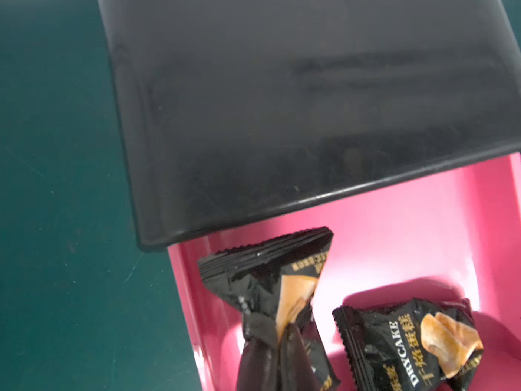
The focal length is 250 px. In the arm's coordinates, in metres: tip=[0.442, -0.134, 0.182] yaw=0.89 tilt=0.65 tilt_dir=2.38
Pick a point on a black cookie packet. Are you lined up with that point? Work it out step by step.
Black cookie packet: at (267, 279)
Where the gripper would land, going straight down: (272, 280)
Offset right in the picture ≈ -0.006 m
Offset up in the picture ≈ 0.022 m
Picture right, in the arm's axes = (cos(yaw), sin(yaw)) = (cos(0.89), sin(0.89)) = (0.629, 0.777)
Picture up, in the arm's axes = (-sin(yaw), cos(yaw)) = (-0.777, 0.629)
Move = offset right × picture right + offset up × picture up = -0.006 × (0.629, 0.777) + 0.022 × (-0.777, 0.629) = (-0.021, 0.009) m
Goal = tip + move = (0.442, -0.134) + (-0.021, 0.009) = (0.421, -0.125) m
Length of the move = √((-0.021)² + 0.009²) = 0.023 m
Lined up (within 0.02 m)? 0.023 ≥ 0.02, so no
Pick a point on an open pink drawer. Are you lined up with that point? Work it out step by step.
Open pink drawer: at (430, 229)
Where the gripper would land, going straight down: (272, 280)
Offset right in the picture ≈ 0.107 m
Offset up in the picture ≈ 0.043 m
Picture right, in the arm's axes = (cos(yaw), sin(yaw)) = (cos(0.89), sin(0.89)) = (0.629, 0.777)
Picture up, in the arm's axes = (-sin(yaw), cos(yaw)) = (-0.777, 0.629)
Move = offset right × picture right + offset up × picture up = 0.107 × (0.629, 0.777) + 0.043 × (-0.777, 0.629) = (0.034, 0.110) m
Goal = tip + move = (0.442, -0.134) + (0.034, 0.110) = (0.476, -0.024) m
Length of the move = √(0.034² + 0.110²) = 0.115 m
Lined up (within 0.02 m)? 0.115 ≥ 0.02, so no
